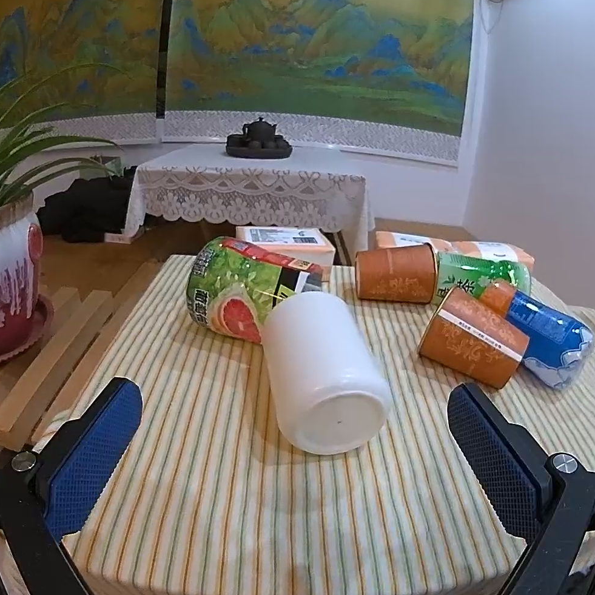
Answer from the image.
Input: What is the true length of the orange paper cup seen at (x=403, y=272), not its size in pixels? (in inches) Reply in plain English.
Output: The maximum extent of the orange paper cup seen at (x=403, y=272) is roughly 3.5 inches.
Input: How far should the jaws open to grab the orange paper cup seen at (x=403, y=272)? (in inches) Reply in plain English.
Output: The span of the orange paper cup seen at (x=403, y=272) from edge to edge is 2.3 inches.
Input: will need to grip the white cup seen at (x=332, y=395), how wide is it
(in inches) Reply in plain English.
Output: Width-wise, the white cup seen at (x=332, y=395) comes in at 2.6 inches.
